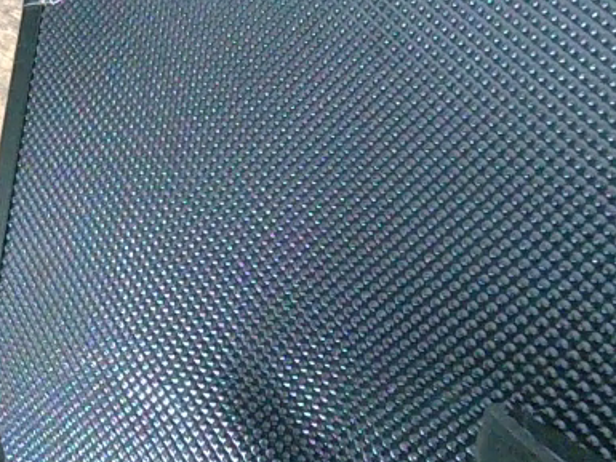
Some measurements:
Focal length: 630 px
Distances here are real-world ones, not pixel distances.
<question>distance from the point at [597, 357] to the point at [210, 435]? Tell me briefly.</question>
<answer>I get 6.9 cm.</answer>
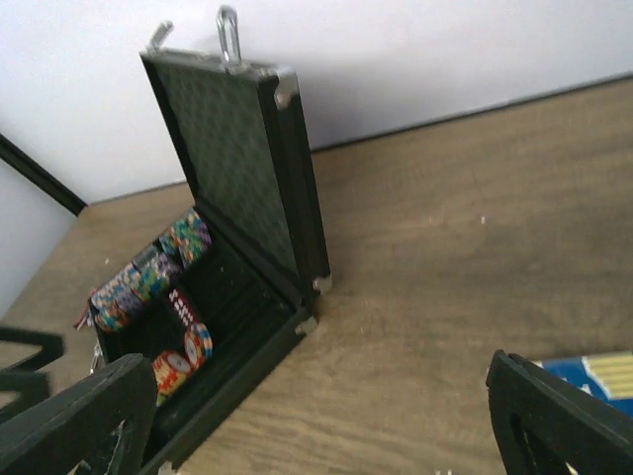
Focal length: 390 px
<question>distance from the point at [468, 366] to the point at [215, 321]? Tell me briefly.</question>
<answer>I get 27.0 cm.</answer>
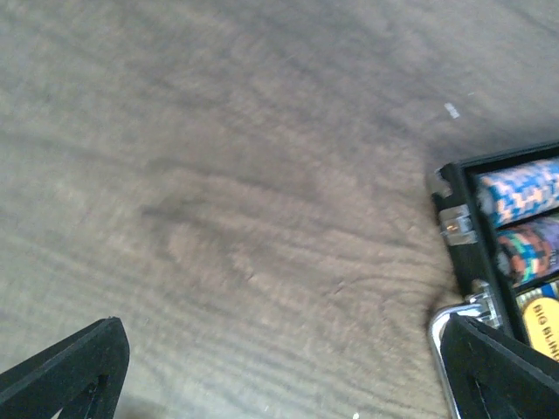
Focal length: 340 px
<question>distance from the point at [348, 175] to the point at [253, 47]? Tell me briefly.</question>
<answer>I get 11.4 cm.</answer>
